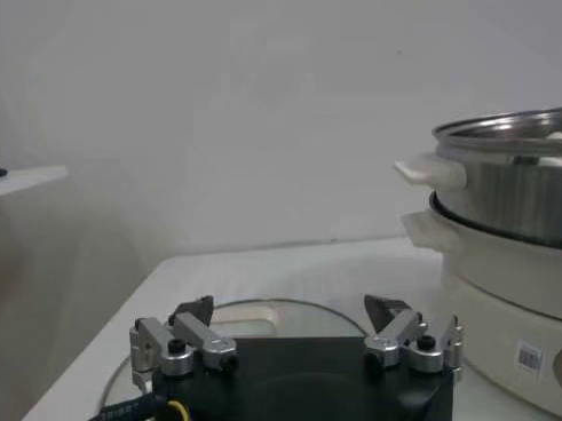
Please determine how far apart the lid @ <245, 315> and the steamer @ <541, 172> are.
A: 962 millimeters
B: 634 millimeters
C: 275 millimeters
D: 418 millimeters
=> C
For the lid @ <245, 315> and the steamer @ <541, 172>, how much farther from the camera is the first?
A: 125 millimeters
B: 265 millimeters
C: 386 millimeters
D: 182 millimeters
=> A
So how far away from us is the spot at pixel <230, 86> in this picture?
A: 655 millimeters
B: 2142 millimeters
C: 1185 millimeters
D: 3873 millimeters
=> A
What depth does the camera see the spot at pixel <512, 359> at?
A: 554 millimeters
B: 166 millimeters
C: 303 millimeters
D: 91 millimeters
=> C
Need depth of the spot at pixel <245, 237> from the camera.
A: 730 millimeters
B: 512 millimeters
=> A
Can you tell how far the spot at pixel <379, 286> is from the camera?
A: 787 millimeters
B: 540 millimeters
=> B
